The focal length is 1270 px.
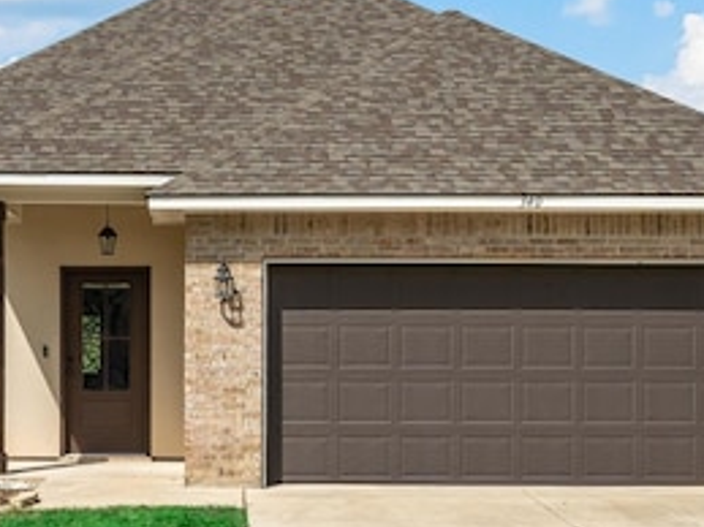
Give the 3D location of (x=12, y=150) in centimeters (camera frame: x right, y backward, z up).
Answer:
(-379, -1409, 126)

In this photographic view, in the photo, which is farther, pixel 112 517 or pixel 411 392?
pixel 411 392

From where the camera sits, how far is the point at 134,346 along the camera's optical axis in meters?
16.2

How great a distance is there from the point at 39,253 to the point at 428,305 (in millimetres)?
5424

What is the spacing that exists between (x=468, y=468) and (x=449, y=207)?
110 inches

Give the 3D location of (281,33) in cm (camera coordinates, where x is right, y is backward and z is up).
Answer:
(-98, -1766, 318)

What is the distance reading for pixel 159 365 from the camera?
631 inches

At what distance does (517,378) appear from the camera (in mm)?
13712

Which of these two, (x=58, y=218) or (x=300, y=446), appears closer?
(x=300, y=446)

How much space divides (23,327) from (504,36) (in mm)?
7378

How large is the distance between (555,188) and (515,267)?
99cm

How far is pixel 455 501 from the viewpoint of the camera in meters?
12.5

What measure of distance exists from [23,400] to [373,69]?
616cm

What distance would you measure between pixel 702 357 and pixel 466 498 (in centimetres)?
320

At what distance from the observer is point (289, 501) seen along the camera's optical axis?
40.2 ft

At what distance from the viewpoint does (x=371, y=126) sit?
1464cm

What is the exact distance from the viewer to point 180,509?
1146 centimetres

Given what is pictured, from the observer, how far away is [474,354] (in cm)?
1369

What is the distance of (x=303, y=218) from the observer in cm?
1352

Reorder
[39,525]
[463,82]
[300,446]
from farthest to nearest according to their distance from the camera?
[463,82] > [300,446] > [39,525]

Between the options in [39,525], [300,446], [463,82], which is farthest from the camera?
[463,82]

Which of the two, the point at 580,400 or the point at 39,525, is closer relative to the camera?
the point at 39,525

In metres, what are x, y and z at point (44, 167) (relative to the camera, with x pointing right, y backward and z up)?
(-3.38, -13.89, 1.06)
